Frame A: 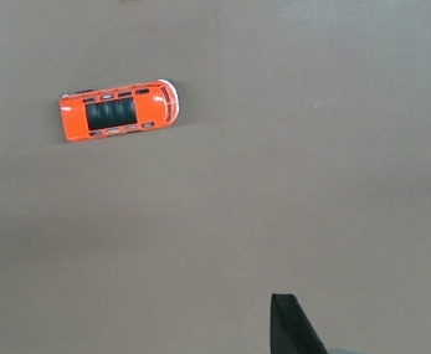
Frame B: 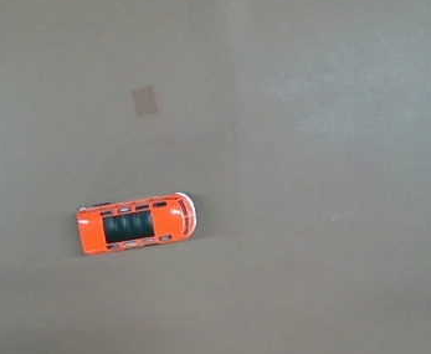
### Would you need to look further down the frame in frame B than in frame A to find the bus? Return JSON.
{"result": "yes"}

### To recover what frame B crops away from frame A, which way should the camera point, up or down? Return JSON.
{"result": "down"}

